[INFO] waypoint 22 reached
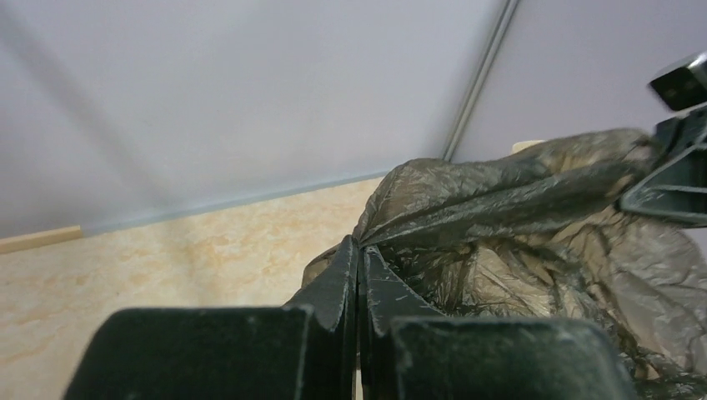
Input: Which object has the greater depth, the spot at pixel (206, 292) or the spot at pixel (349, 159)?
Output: spot at pixel (349, 159)
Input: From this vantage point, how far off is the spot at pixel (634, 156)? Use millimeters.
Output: 292
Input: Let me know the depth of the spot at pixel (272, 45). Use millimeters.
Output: 601
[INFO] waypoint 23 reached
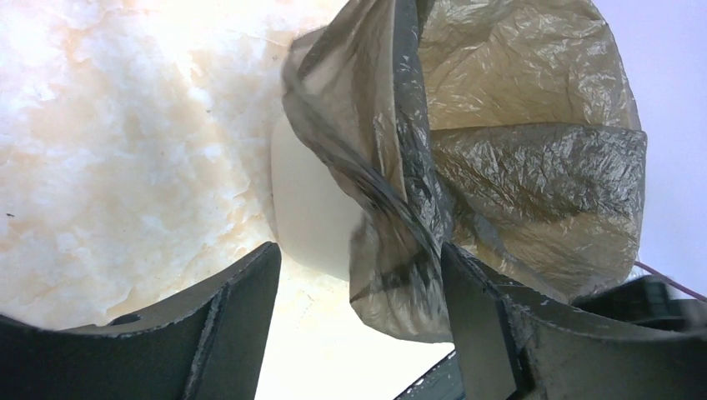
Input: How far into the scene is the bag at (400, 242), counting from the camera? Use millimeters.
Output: 162
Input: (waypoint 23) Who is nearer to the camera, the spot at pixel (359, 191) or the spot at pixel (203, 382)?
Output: spot at pixel (203, 382)
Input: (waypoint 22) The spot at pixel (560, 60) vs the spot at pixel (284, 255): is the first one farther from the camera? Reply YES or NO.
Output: YES
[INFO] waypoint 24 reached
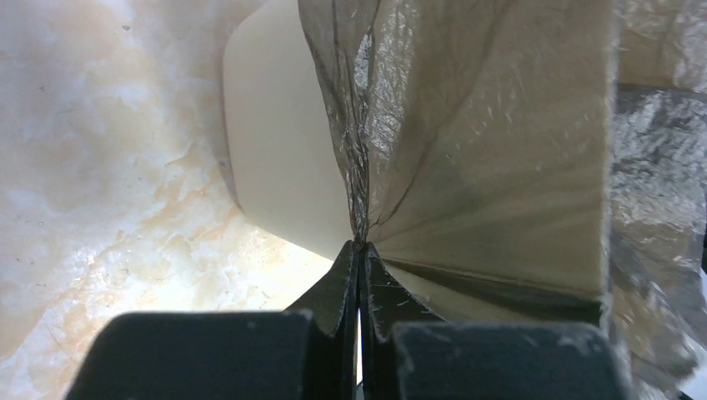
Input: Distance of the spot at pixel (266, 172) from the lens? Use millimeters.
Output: 257
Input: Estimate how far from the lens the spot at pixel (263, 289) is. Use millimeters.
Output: 324
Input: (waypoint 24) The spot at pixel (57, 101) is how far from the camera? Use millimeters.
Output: 215
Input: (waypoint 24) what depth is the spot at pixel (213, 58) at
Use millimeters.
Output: 275
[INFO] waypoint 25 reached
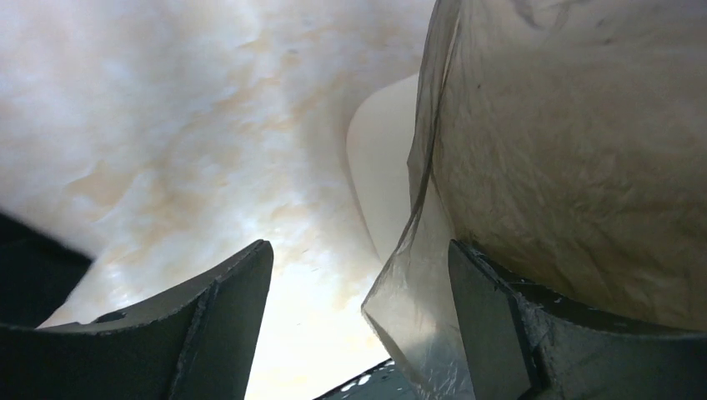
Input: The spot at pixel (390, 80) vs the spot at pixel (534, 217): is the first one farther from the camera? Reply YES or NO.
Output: YES
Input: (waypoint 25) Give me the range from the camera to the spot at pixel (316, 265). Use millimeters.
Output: 310
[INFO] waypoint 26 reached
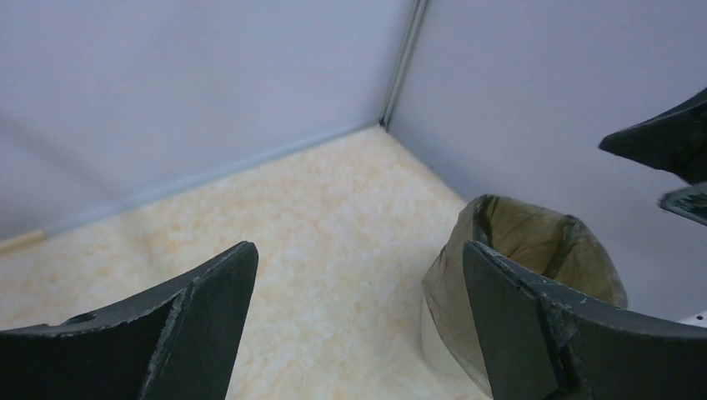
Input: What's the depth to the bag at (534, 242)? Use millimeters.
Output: 613
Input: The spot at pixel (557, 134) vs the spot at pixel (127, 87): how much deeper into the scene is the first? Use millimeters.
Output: 169
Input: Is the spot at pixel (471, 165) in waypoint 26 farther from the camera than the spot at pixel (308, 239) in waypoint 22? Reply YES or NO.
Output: YES
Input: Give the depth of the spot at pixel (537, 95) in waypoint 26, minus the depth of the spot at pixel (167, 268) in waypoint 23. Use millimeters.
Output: 429
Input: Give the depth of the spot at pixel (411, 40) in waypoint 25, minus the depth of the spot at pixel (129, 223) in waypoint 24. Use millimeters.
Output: 56
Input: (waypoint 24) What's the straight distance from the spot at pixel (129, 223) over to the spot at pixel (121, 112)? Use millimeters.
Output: 75
